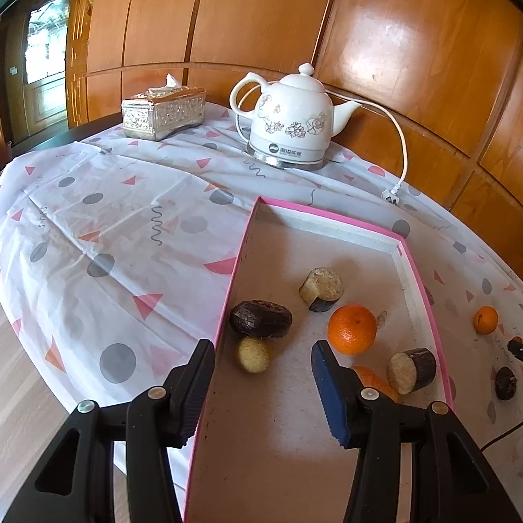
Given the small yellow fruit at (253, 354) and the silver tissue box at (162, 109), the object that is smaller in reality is the small yellow fruit.
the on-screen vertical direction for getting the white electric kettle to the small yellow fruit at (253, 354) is down
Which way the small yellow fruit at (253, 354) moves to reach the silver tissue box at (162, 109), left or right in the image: left.
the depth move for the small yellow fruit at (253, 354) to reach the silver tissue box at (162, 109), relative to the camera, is farther
